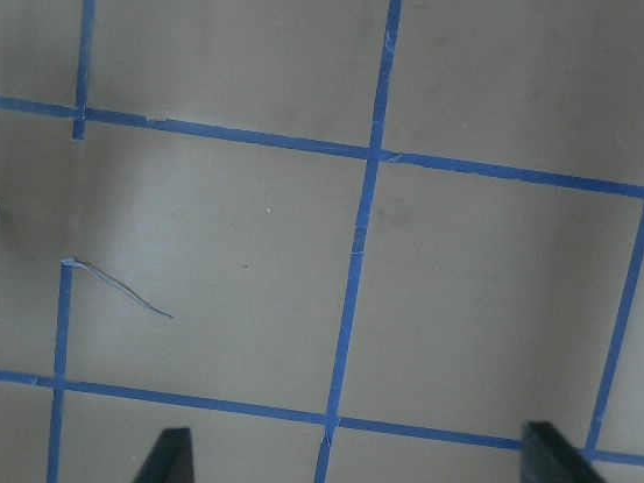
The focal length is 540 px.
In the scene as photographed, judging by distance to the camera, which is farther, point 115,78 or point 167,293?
point 167,293

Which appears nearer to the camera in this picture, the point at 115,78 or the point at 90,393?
the point at 115,78

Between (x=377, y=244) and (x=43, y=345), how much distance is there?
30.8 centimetres

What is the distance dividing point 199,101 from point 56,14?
0.13 m

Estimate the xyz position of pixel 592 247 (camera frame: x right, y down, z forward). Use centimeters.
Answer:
(23.1, 0.5, 46.7)

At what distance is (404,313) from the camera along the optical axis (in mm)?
475

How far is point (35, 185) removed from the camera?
17.83 inches

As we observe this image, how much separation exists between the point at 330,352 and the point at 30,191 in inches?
11.44

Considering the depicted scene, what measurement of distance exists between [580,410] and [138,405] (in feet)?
1.31

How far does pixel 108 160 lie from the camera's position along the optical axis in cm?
45.0

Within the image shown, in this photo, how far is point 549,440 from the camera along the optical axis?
13.2 cm

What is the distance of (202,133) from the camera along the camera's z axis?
447mm

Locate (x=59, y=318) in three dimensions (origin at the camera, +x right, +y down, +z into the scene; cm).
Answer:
(-23.0, 6.7, 47.1)

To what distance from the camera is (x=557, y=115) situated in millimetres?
449

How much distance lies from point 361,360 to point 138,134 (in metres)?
0.27

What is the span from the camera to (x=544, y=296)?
1.553ft

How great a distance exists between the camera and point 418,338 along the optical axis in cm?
47.8

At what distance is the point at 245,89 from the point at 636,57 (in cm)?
31.9

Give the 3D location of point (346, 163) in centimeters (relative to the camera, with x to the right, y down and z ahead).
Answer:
(2.0, -6.5, 45.3)

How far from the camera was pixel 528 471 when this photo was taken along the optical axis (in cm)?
14.1
